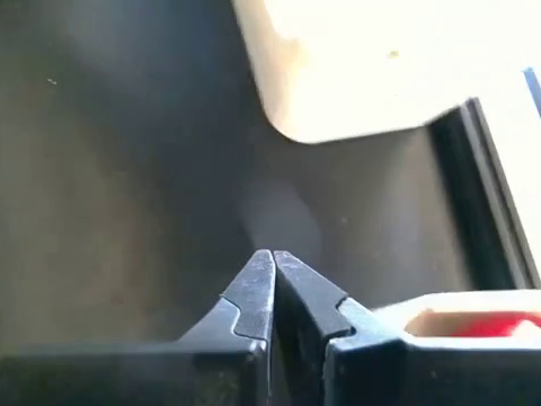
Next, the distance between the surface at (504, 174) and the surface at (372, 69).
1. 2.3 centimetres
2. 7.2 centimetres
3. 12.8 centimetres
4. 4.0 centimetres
3
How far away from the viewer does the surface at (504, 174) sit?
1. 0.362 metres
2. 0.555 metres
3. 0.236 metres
3
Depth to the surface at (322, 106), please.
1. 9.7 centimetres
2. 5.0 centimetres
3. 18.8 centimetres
3
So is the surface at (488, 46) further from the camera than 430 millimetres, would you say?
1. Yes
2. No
2
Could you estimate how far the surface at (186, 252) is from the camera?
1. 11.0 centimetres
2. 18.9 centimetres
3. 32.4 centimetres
2
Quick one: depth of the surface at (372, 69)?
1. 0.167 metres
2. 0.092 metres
1
